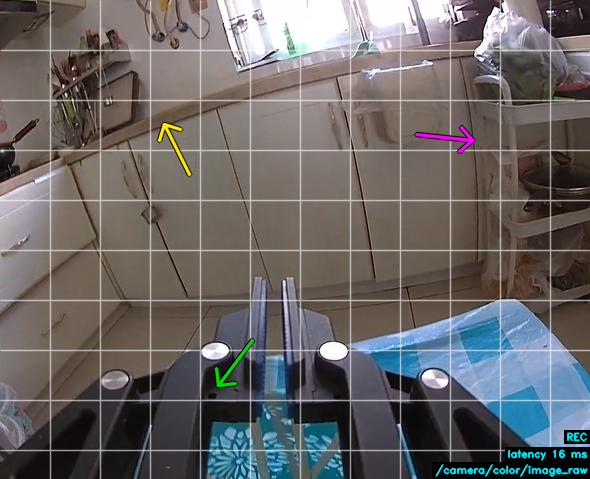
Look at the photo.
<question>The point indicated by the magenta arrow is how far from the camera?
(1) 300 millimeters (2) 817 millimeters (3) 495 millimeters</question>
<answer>2</answer>
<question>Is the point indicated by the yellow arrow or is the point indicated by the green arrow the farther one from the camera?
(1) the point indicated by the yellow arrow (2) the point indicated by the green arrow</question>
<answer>1</answer>
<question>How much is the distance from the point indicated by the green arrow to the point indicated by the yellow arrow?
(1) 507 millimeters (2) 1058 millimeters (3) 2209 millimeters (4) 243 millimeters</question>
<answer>2</answer>
